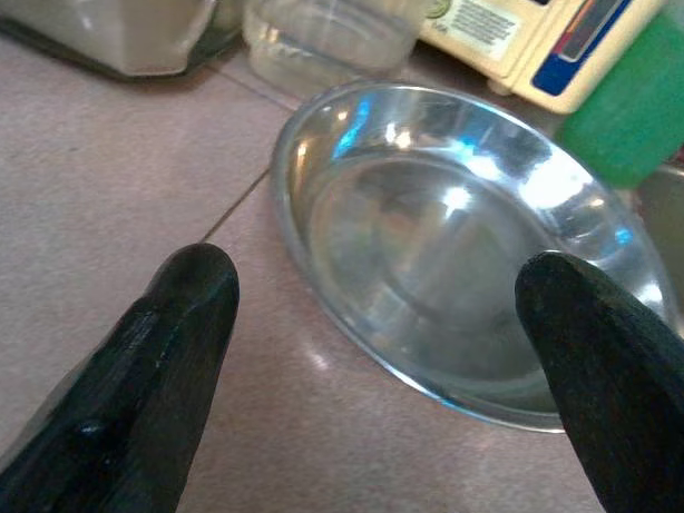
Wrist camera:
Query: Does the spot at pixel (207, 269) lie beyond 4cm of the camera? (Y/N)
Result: Y
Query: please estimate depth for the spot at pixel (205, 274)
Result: Around 8.6cm.
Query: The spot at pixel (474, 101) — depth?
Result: That's 21.7cm.
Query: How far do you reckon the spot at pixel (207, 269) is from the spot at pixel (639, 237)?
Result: They're about 18.8cm apart.
